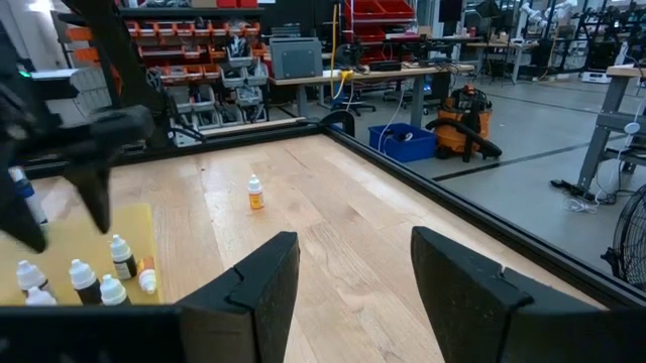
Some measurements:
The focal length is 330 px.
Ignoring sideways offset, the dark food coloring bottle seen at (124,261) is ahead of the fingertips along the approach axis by 17.4 cm.
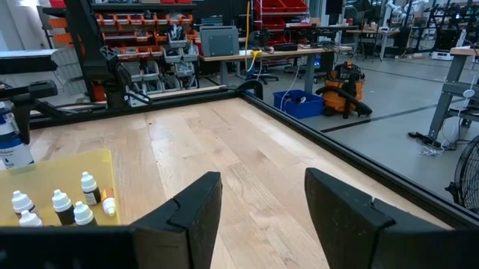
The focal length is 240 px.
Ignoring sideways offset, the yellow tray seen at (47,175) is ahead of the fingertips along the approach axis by 18.4 cm.
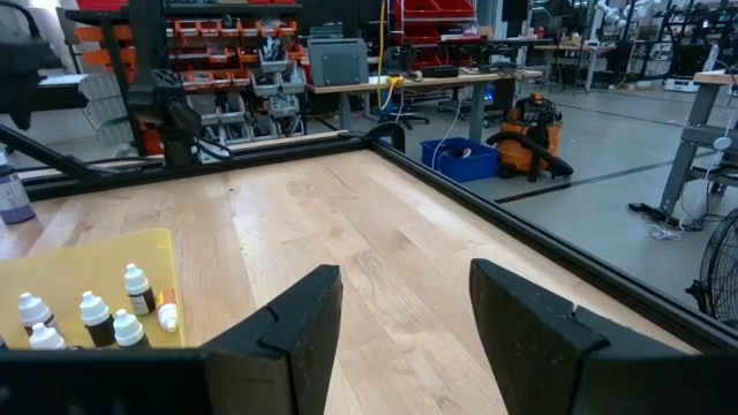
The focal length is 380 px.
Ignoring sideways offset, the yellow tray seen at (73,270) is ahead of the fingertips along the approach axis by 18.4 cm.
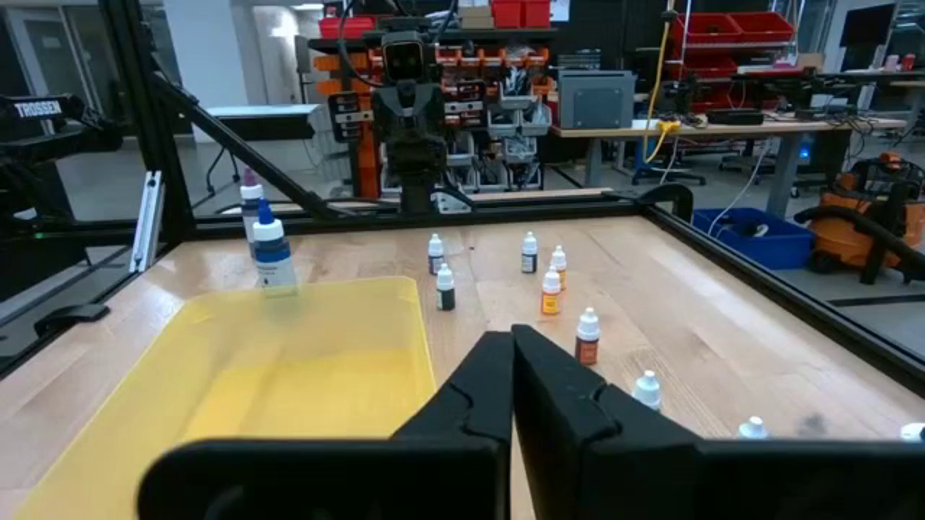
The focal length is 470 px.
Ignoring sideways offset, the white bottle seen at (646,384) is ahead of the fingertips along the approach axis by 15.7 cm.
